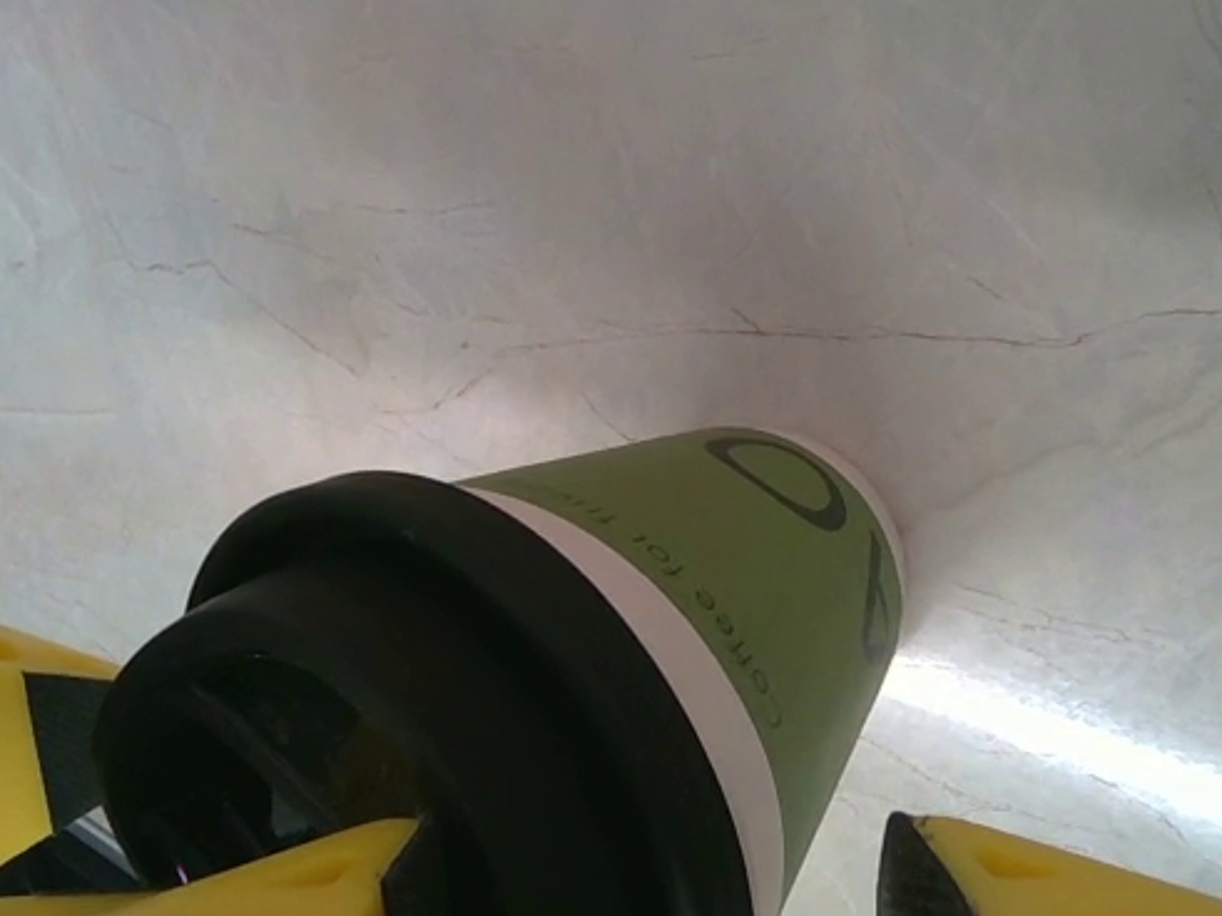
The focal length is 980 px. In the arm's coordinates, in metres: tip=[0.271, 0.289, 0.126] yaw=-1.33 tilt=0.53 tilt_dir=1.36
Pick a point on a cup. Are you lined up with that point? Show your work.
Cup: at (732, 571)
Spot straight below the gripper: (667, 859)
Offset right in the image: about -0.009 m (as if seen from straight overhead; perspective puts the point's pixel right of the landing spot)
Offset up in the image: about 0.018 m
Image right, in the arm's axes = (cos(yaw), sin(yaw)) = (cos(-1.33), sin(-1.33)) = (0.238, -0.971)
Image up, in the arm's axes = (-sin(yaw), cos(yaw)) = (0.971, 0.238)
Move = offset right * image right + offset up * image up = -0.009 * (0.238, -0.971) + 0.018 * (0.971, 0.238) = (0.015, 0.013) m
New position = tip + move = (0.271, 0.289) + (0.015, 0.013) = (0.286, 0.302) m
Distance to move = sqrt(0.015^2 + 0.013^2) = 0.01985 m
Lined up (within 0.02 m)? 0.01985 < 0.02, so yes
